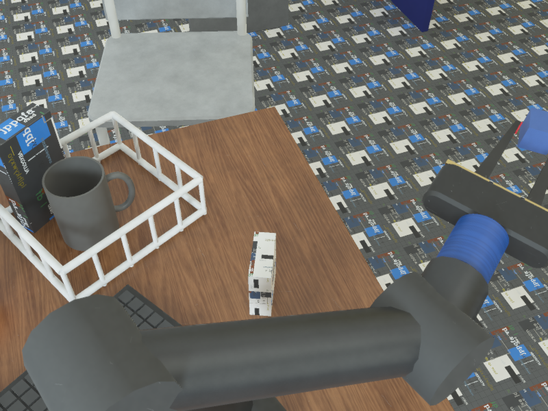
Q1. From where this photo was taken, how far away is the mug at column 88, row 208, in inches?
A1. 33.4 in

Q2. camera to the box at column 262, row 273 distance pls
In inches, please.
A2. 30.3 in

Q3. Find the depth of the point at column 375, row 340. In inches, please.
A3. 18.9 in

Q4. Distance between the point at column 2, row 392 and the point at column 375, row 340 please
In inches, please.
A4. 19.8 in

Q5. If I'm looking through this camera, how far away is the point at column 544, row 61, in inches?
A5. 100.8 in

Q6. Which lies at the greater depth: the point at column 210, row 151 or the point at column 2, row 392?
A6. the point at column 210, row 151

